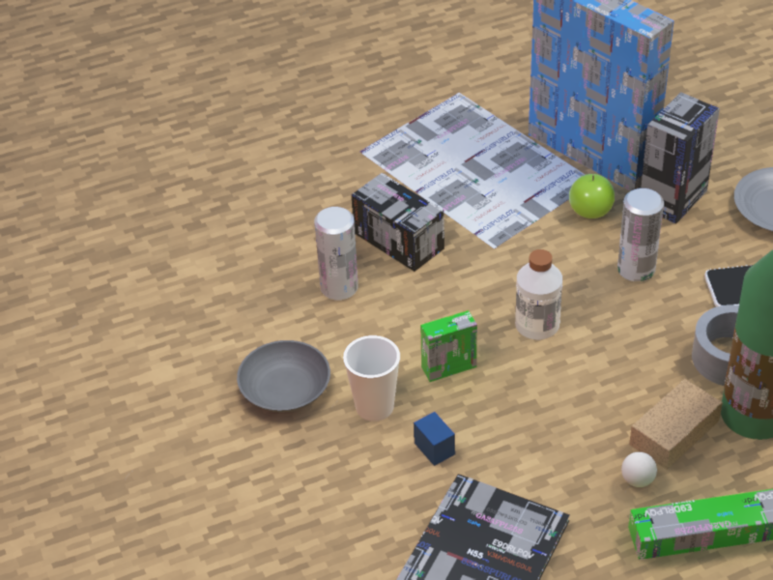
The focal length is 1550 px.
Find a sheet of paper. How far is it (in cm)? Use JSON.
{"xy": [475, 168], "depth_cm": 234.4}
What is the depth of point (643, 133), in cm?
221.9
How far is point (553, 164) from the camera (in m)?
2.34
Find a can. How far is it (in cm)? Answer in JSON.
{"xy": [336, 252], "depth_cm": 208.8}
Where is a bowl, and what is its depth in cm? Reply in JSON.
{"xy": [283, 375], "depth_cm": 205.7}
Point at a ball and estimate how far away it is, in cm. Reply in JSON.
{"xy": [639, 469], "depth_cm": 188.3}
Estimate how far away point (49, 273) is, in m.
2.22
